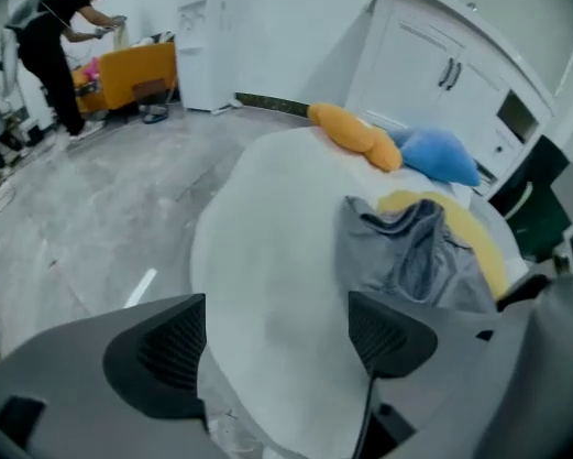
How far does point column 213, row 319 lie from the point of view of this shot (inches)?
5.7 in
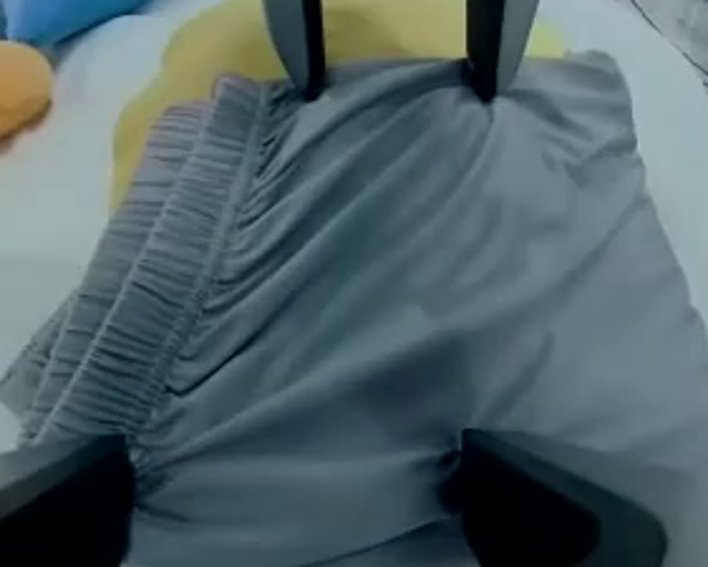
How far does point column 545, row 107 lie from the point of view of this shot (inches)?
6.5 in
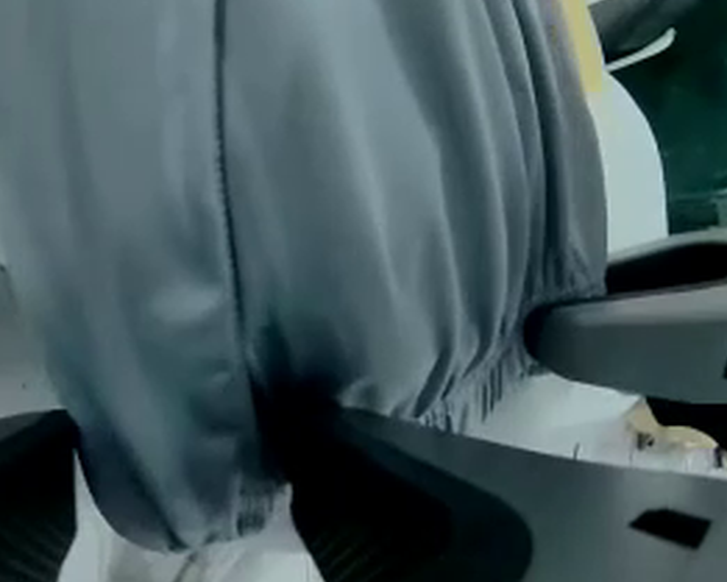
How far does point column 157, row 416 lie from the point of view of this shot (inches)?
3.1 in
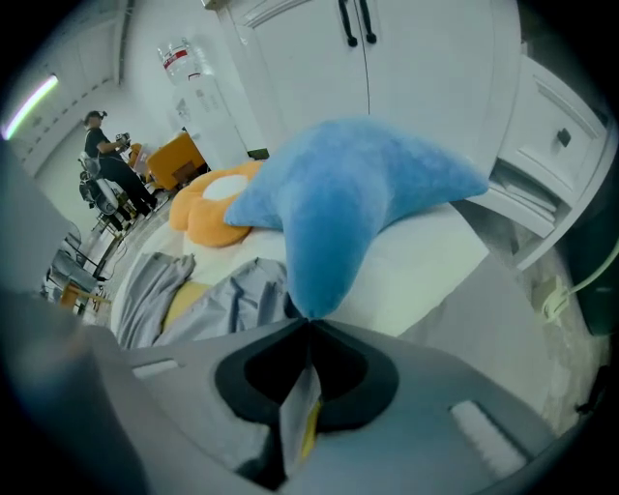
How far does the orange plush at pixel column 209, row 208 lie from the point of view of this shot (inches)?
9.7 in
